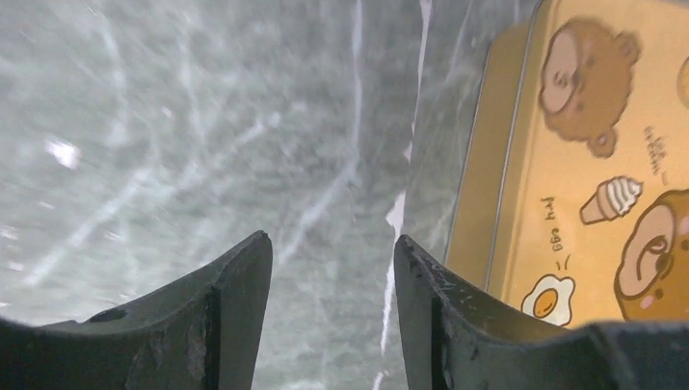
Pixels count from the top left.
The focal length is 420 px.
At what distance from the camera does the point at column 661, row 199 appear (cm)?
21.0 cm
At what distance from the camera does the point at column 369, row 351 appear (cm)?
25.6 cm
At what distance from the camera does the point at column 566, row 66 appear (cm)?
19.1 cm
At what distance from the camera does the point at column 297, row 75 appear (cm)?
22.6 cm
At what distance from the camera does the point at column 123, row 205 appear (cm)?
21.6 cm
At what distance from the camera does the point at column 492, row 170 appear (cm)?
21.2 cm
